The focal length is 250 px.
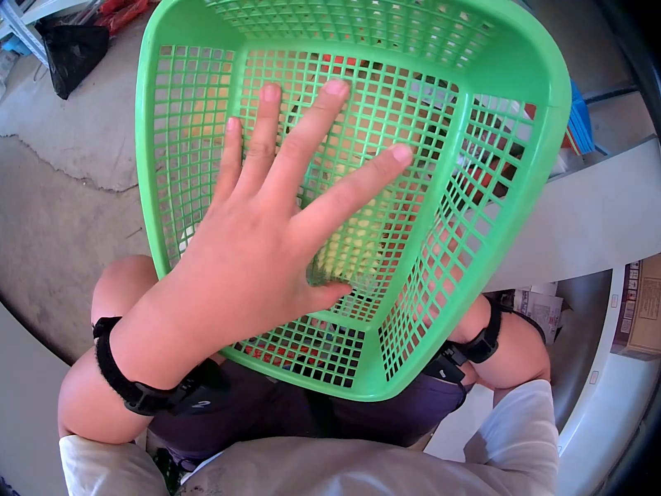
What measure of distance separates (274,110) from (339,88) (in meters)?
0.05

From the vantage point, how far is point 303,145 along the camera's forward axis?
0.13 metres

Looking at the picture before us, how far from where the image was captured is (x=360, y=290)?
0.693 ft

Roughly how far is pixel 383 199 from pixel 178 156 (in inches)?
5.54

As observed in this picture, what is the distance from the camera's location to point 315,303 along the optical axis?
18.0 centimetres

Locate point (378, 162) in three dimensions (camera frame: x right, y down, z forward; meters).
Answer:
(0.027, -0.046, 0.131)

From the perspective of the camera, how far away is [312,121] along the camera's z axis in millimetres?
128

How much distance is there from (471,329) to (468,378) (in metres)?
0.15

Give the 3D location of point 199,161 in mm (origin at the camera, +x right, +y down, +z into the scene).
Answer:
(-96, -64, 161)

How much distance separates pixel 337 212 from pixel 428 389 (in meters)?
0.30

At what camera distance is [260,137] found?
148 mm

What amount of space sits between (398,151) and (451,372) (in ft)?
0.80

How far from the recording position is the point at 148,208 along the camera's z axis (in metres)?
0.14

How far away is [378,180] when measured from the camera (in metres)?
0.13

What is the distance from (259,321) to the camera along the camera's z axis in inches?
5.55

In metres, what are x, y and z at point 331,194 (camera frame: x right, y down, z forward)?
(0.001, -0.028, 0.128)

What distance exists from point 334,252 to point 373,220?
0.04 meters

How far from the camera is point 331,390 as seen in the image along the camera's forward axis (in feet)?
0.66
